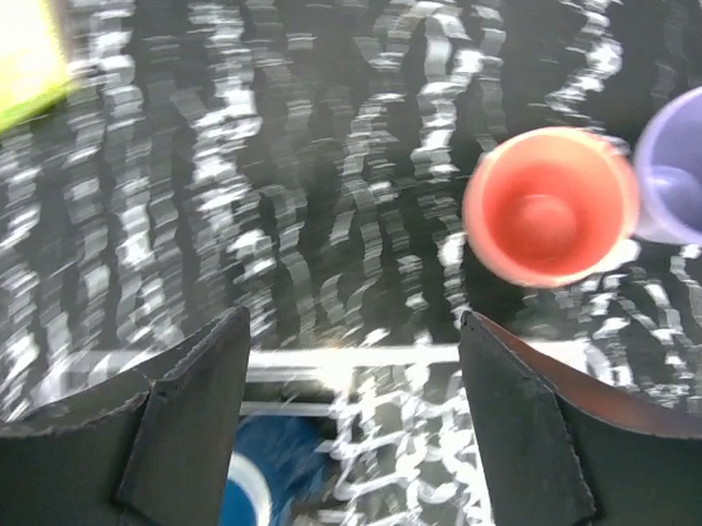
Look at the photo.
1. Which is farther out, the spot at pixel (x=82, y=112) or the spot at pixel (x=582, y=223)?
the spot at pixel (x=82, y=112)
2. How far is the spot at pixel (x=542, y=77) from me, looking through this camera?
40.4 centimeters
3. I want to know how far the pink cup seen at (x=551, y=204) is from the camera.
39.4 centimeters
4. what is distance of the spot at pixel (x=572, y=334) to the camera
38.6 centimeters
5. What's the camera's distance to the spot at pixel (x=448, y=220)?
42.1 centimeters
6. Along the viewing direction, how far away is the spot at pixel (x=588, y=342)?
38.3 centimeters
